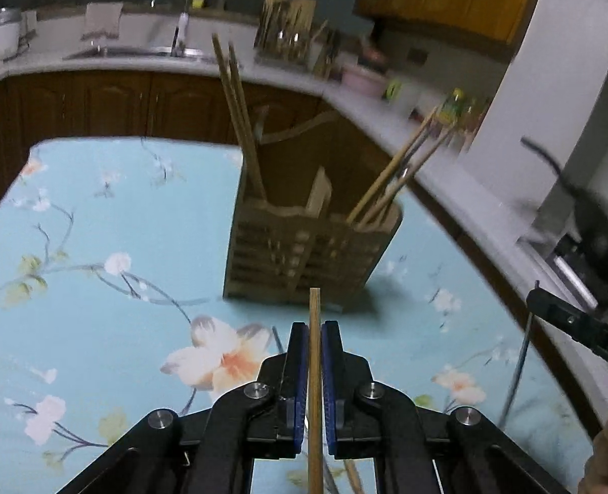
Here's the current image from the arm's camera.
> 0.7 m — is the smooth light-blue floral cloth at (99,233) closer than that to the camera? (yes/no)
yes
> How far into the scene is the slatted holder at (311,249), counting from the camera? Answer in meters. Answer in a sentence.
The camera is separated from the slatted holder at (311,249) by 0.281 m.
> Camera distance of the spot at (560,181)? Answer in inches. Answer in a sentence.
Relative to the camera, the spot at (560,181) sits at a depth of 21.2 in.
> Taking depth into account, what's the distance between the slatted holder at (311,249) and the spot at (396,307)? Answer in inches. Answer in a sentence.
The real-world distance between the slatted holder at (311,249) and the spot at (396,307) is approximately 6.3 in.
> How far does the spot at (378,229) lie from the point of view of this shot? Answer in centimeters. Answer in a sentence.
The z-distance from the camera to the spot at (378,229) is 27.4 cm.
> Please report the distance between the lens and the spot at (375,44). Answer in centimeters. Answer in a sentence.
In camera coordinates, the spot at (375,44) has a depth of 171.6 cm.
